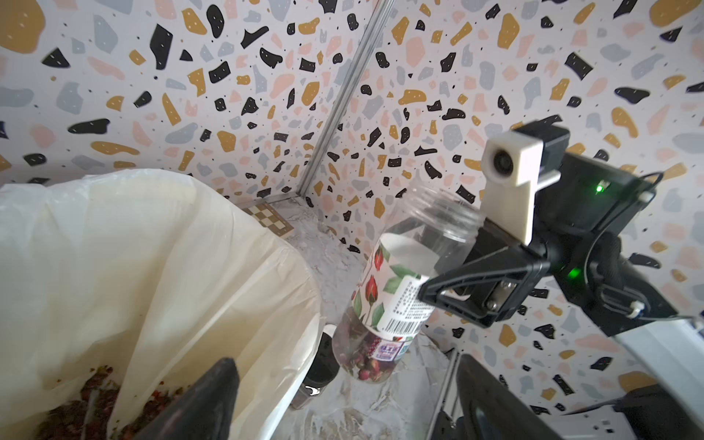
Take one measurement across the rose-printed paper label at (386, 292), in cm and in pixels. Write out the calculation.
Real size ≈ 5.9 cm
Endpoints: (364, 272), (422, 324)
Size in the image = √((422 − 364)² + (324 − 272)²) = 78 px
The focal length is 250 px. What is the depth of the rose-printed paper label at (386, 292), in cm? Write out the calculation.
Distance from the camera = focal length × real size ÷ size in the image = 250 × 5.9 ÷ 78 = 18.9 cm
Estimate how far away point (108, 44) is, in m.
0.340
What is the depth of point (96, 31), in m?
0.325
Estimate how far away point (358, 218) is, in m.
0.839
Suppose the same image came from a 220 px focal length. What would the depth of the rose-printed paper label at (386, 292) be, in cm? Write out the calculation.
Distance from the camera = focal length × real size ÷ size in the image = 220 × 5.9 ÷ 78 = 16.6 cm
